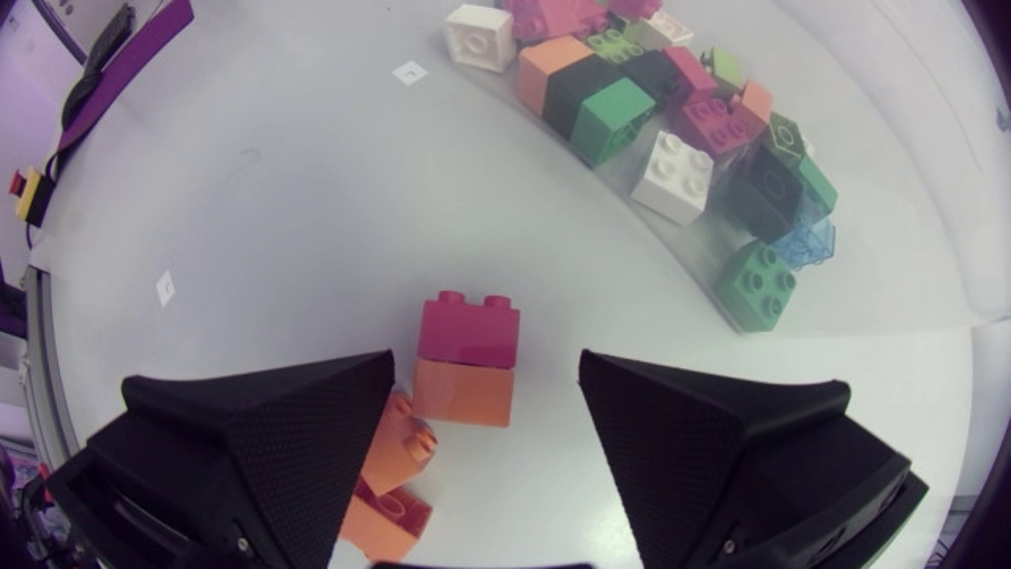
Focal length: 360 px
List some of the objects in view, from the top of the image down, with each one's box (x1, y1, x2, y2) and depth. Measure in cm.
- white toy brick: [444, 5, 517, 73]; 15.3 cm
- orange toy brick: [518, 36, 592, 115]; 13.5 cm
- green toy brick: [714, 240, 796, 332]; 11.3 cm
- magenta toy brick: [417, 291, 520, 368]; 11.4 cm
- orange toy brick: [414, 359, 513, 427]; 10.8 cm
- orange toy brick: [360, 390, 438, 496]; 10.3 cm
- orange toy brick: [338, 479, 433, 561]; 9.4 cm

